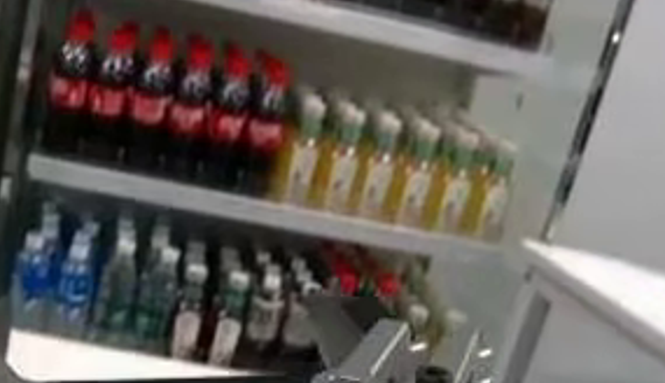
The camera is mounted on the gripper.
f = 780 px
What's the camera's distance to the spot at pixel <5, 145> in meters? 1.18 m
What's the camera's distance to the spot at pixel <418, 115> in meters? 1.55 m
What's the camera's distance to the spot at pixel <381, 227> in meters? 1.44 m
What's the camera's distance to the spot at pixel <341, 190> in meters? 1.44 m
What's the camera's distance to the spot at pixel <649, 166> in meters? 2.24 m
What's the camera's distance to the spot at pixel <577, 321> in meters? 2.32 m
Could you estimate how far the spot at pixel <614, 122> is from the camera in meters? 2.18 m
